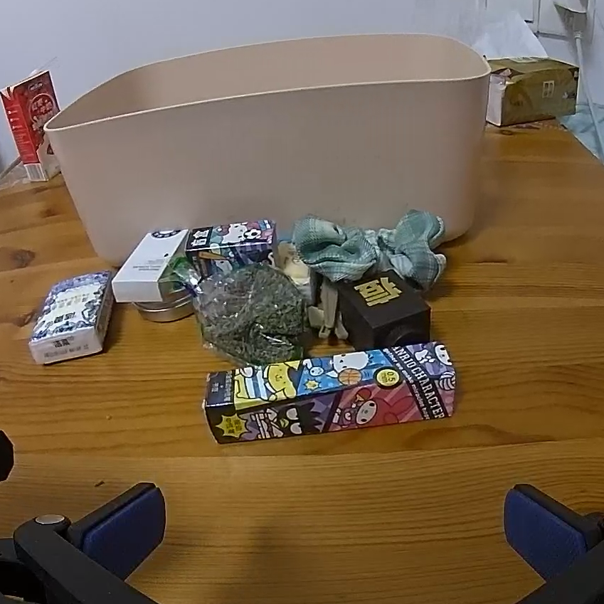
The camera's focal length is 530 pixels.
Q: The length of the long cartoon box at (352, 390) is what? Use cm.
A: 11.1 centimeters
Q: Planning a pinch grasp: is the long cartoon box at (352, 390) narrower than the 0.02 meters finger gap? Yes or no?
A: No
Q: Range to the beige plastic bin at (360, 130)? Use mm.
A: 274 millimeters
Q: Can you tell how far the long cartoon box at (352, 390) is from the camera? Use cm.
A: 23.0 centimeters
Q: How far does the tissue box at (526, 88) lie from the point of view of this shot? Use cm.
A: 50.4 centimeters
